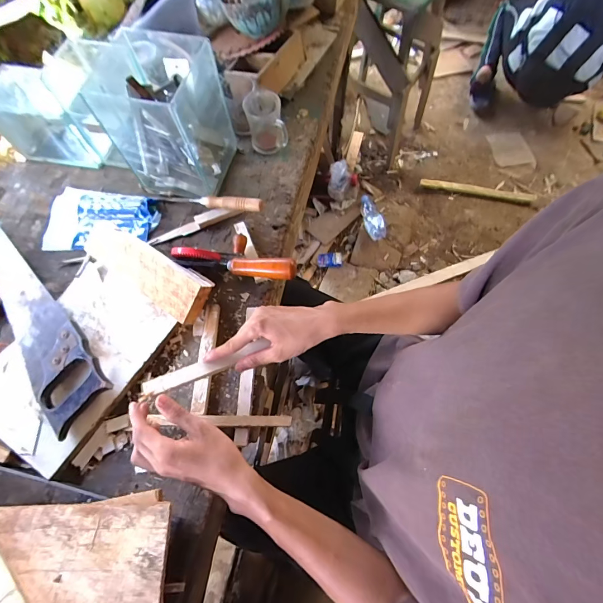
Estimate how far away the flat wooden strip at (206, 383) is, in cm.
50.3
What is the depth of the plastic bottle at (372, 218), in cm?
145.6
